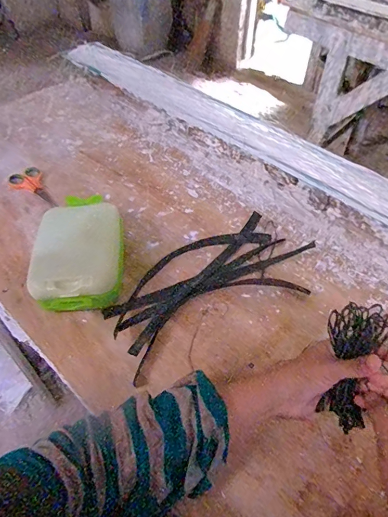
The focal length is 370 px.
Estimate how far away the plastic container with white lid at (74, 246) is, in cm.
53.0
